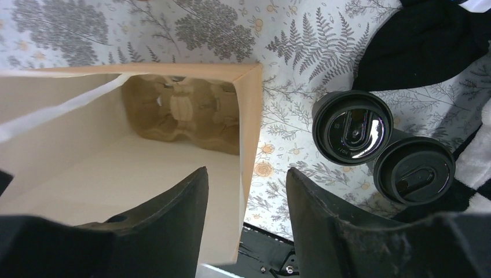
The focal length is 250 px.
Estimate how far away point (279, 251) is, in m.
0.49
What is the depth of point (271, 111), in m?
0.40
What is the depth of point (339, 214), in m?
0.08
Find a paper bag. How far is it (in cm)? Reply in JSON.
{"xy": [89, 168], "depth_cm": 27.6}
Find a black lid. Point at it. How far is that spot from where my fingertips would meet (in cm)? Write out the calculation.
Where the fingertips would meet: pixel (246, 172), depth ≈ 14.9 cm
Black lid: pixel (414, 164), depth ≈ 28.2 cm
Ahead = object depth - fingertip depth = 28.2 - 14.9 = 13.3 cm
Right of the fingertips ≈ 19.0 cm
Down from the fingertips ≈ 0.8 cm
Distance = sqrt(ahead^2 + right^2 + down^2) = sqrt(13.3^2 + 19.0^2 + 0.8^2) = 23.2 cm
